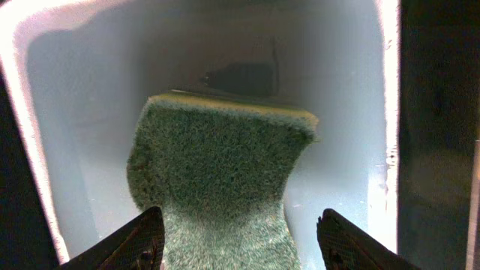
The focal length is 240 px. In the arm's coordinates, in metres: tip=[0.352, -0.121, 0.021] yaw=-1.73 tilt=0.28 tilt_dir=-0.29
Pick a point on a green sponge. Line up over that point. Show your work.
Green sponge: at (221, 180)
Where the gripper would land: (239, 221)
Gap right in the picture ≈ -0.007 m
Gap up in the picture ≈ 0.018 m
Picture right, in the arm's axes = (cos(yaw), sin(yaw)) = (cos(-1.73), sin(-1.73)) = (-0.159, -0.987)
Picture up, in the arm's axes = (-sin(yaw), cos(yaw)) = (0.987, -0.159)
Move = gap right * picture right + gap up * picture up = -0.007 * (-0.159, -0.987) + 0.018 * (0.987, -0.159) = (0.019, 0.004) m
Target = tip + move = (0.352, -0.121) + (0.019, 0.004) = (0.371, -0.117) m
Length of the move = sqrt(0.019^2 + 0.004^2) = 0.019 m
Lined up already (within 0.02 m)? 0.019 < 0.02, so yes
